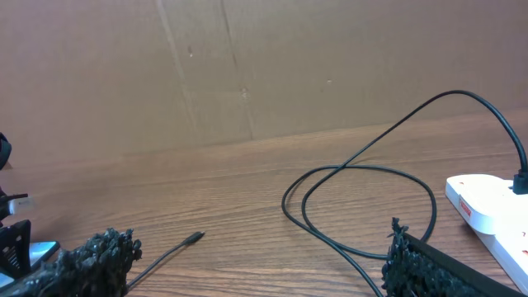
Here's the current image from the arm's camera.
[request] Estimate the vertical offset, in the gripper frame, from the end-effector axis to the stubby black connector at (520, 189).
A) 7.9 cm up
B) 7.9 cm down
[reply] B
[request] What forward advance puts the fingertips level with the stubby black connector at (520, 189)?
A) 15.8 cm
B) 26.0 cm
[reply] A
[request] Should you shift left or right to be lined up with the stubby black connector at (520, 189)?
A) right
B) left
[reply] A
